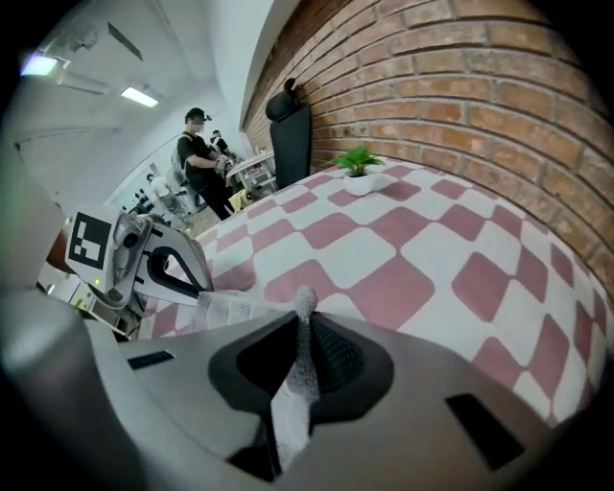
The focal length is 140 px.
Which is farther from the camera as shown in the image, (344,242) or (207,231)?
(207,231)

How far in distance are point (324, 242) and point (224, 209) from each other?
159.5cm

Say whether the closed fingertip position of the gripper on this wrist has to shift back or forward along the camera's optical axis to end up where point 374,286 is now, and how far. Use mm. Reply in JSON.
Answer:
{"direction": "forward", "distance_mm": 41}

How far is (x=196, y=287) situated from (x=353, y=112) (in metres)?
0.659

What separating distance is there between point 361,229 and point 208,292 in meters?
0.225

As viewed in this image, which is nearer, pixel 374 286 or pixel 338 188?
pixel 374 286

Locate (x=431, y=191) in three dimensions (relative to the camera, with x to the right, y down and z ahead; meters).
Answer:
(0.246, -0.101, 0.230)

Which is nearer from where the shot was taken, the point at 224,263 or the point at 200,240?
the point at 224,263

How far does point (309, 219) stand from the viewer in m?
0.273

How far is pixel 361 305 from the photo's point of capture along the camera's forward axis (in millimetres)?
138

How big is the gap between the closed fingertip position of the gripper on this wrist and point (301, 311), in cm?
0.3

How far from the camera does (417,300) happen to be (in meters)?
0.120

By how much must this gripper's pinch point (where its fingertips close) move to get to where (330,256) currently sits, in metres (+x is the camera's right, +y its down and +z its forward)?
(0.037, -0.033, 0.089)

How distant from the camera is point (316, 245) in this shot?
0.714 ft

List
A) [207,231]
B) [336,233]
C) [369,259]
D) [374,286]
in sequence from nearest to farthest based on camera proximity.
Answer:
1. [374,286]
2. [369,259]
3. [336,233]
4. [207,231]

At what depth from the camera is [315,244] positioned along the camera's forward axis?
0.221m

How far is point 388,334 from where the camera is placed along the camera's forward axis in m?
0.067

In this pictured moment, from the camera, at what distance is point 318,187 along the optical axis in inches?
14.45

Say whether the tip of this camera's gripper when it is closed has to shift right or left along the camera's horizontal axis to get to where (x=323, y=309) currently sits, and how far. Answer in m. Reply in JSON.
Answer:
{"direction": "right", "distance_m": 0.023}

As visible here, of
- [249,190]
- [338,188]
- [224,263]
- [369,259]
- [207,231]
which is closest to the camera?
[369,259]

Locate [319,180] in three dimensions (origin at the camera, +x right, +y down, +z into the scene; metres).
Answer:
(0.032, -0.175, 0.396)

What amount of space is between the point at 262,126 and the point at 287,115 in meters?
1.248

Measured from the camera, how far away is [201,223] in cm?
273.4

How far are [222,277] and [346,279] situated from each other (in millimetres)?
207

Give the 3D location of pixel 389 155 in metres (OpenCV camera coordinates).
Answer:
(0.264, -0.283, 0.399)

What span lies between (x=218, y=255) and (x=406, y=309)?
333 mm

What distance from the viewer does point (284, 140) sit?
0.733m
